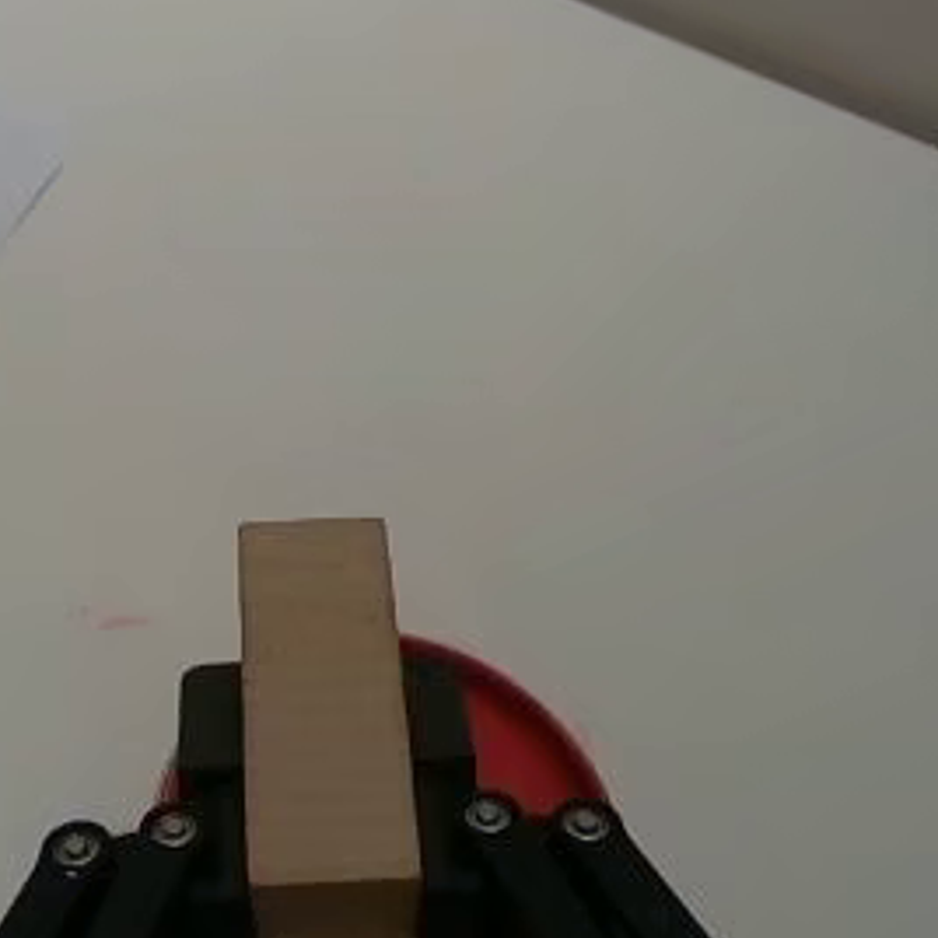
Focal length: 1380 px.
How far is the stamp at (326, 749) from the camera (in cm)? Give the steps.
Real size ≈ 1.7 cm
Edges: (242, 753), (406, 746)
Apparent size = sqrt((406 - 242)^2 + (753 - 746)^2) = 164 px
Depth = focal length * real size / apparent size = 1380 * 1.7 / 164 = 14.3 cm
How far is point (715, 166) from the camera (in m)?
0.333
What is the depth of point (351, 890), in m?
0.137
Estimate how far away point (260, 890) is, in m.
0.136
